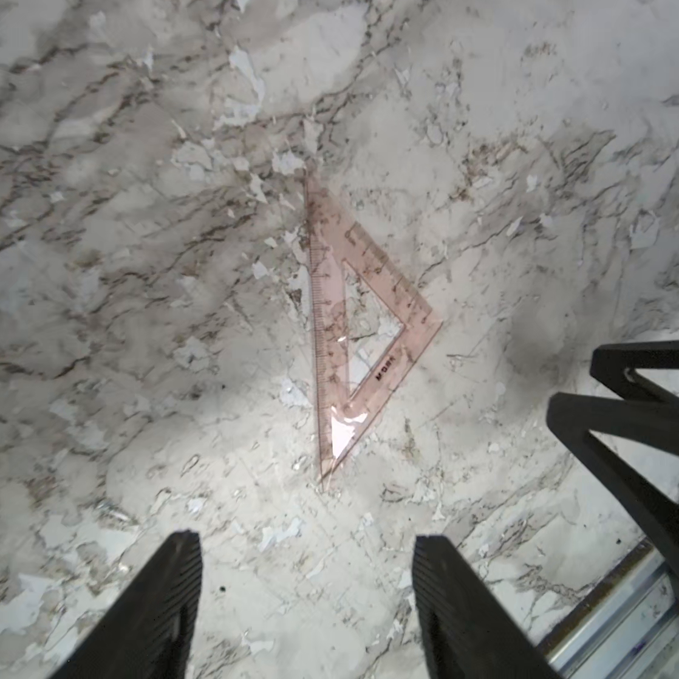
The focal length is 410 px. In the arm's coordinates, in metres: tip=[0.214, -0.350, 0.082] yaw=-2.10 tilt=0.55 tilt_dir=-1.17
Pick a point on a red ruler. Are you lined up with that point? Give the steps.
Red ruler: at (342, 249)
Where the gripper would land: (243, 452)
Gap right in the picture ~ 0.041 m
Gap up in the picture ~ 0.075 m
Picture right, in the arm's axes = (cos(yaw), sin(yaw)) = (cos(-2.10), sin(-2.10)) = (-0.505, -0.863)
Picture up, in the arm's axes = (-sin(yaw), cos(yaw)) = (0.863, -0.505)
Move = gap right * picture right + gap up * picture up = 0.041 * (-0.505, -0.863) + 0.075 * (0.863, -0.505) = (0.044, -0.073) m
Target = tip + move = (0.214, -0.350) + (0.044, -0.073) = (0.258, -0.423) m
Distance to move = sqrt(0.044**2 + (-0.073)**2) = 0.085 m
Lined up (within 0.02 m)? 0.085 >= 0.02, so no
